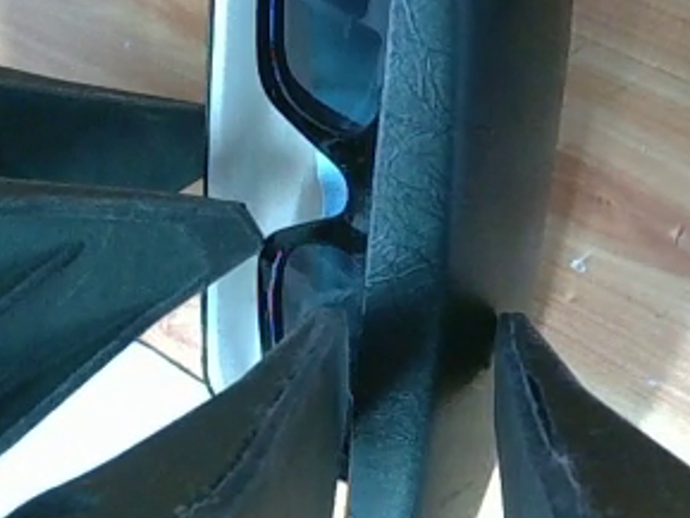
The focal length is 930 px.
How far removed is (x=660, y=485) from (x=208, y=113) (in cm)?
14.5

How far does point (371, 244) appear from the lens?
13.4cm

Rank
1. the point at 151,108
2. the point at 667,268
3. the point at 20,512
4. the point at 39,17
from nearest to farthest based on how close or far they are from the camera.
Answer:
the point at 20,512, the point at 667,268, the point at 151,108, the point at 39,17

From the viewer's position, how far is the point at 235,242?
0.198m

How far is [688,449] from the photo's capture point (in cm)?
19.8

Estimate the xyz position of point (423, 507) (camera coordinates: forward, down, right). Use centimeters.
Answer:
(14.7, 3.9, 1.3)

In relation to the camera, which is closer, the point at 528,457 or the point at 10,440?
the point at 528,457

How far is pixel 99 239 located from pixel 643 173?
0.109 m

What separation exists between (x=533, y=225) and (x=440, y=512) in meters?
0.049

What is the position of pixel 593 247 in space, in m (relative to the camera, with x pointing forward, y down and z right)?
(0.194, -0.003, 0.053)

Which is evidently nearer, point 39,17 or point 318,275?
point 318,275

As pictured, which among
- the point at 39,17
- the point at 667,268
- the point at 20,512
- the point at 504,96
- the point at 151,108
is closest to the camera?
the point at 20,512

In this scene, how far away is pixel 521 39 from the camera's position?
129 millimetres

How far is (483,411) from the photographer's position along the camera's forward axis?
15.7 centimetres

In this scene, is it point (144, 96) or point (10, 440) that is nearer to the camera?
point (10, 440)

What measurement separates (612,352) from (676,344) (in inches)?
0.57

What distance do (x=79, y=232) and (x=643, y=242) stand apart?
113mm

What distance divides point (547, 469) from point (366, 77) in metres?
0.109

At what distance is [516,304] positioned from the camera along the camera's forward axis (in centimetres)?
15.4

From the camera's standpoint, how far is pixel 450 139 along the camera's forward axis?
0.407 ft

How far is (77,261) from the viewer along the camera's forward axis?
19.1 cm

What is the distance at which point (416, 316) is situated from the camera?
134mm

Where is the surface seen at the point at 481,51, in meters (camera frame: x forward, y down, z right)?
(0.121, -0.028, 0.018)
